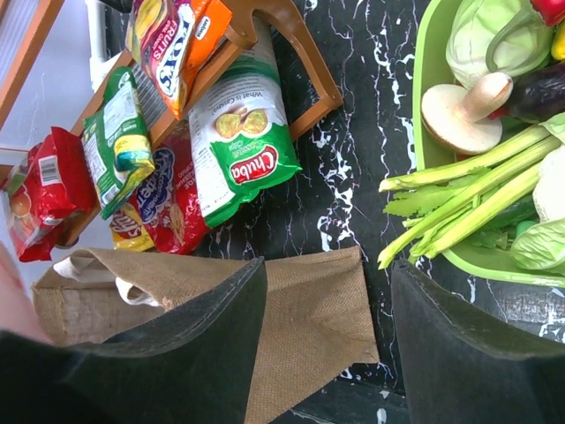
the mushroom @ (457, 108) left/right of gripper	right
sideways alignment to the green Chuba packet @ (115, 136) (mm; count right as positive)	-262
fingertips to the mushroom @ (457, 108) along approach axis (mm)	210
